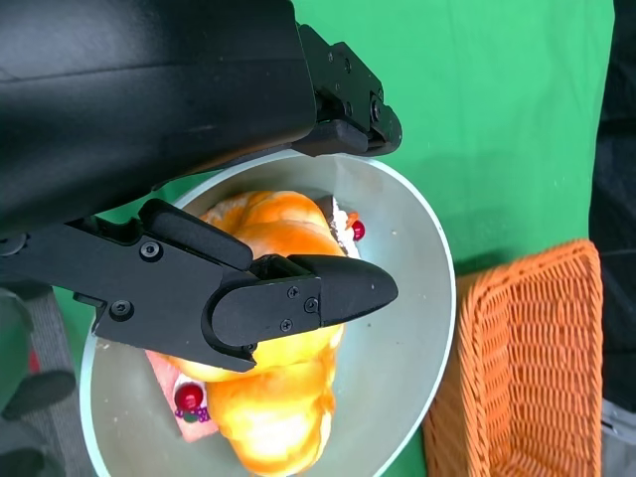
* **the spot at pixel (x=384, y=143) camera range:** 17.6 cm
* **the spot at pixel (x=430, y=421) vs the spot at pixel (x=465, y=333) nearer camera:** The spot at pixel (x=465, y=333)
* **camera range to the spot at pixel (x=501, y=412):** 42.1 cm
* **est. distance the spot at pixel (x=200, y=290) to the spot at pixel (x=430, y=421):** 30.5 cm
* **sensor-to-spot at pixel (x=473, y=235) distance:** 39.1 cm
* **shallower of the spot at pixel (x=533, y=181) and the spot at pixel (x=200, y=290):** The spot at pixel (x=200, y=290)
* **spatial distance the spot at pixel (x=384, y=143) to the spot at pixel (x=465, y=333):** 15.7 cm
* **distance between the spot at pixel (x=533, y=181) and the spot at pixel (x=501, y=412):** 25.7 cm
